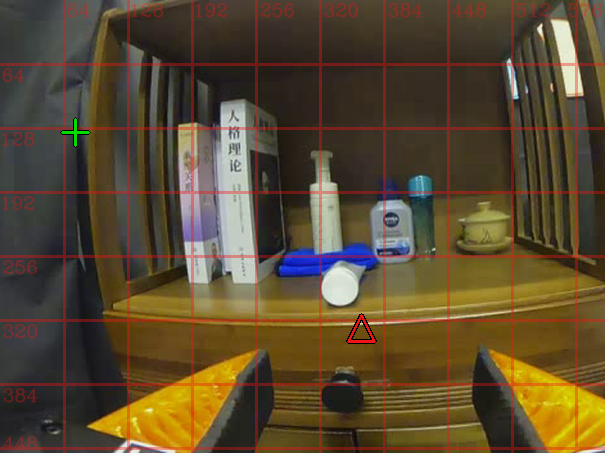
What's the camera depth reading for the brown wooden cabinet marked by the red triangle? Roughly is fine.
37 cm

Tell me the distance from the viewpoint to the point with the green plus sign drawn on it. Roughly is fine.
96 cm

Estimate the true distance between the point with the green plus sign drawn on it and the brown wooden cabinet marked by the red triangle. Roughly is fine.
95 cm

